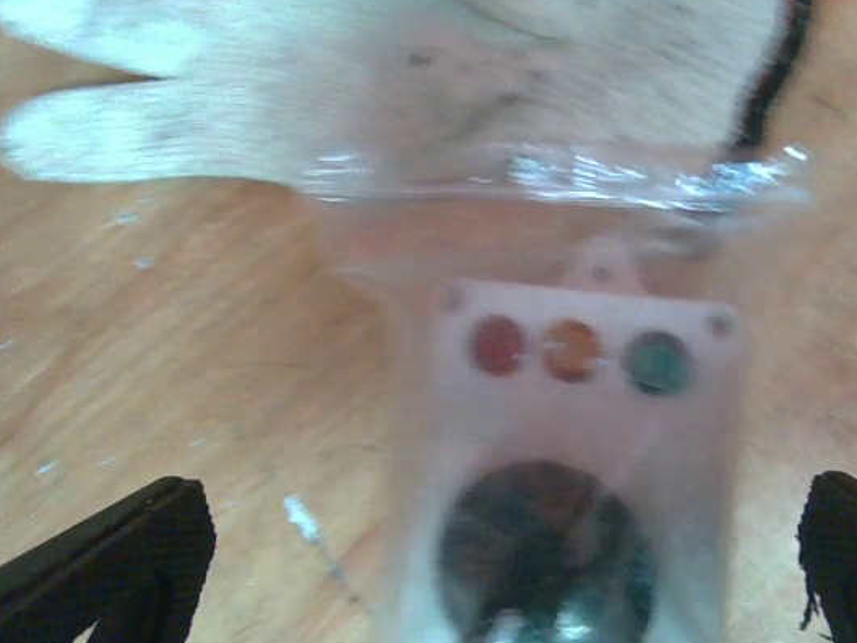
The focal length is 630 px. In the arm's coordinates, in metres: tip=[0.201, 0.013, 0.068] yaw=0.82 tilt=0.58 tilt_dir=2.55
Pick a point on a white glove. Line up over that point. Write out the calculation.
White glove: pixel (442, 47)
Where the gripper would land: (517, 480)
Gap right in the picture ≈ -0.019 m
Gap up in the picture ≈ 0.097 m
Picture right, in the arm's axes = (cos(yaw), sin(yaw)) = (cos(0.82), sin(0.82)) = (0.682, 0.731)
Picture up, in the arm's axes = (-sin(yaw), cos(yaw)) = (-0.731, 0.682)
Move = gap right * picture right + gap up * picture up = -0.019 * (0.682, 0.731) + 0.097 * (-0.731, 0.682) = (-0.084, 0.052) m
Goal = tip + move = (0.201, 0.013) + (-0.084, 0.052) = (0.117, 0.065) m
Length of the move = sqrt((-0.084)^2 + 0.052^2) = 0.099 m
Lined up before moving (within 0.02 m)? 0.099 >= 0.02, so no
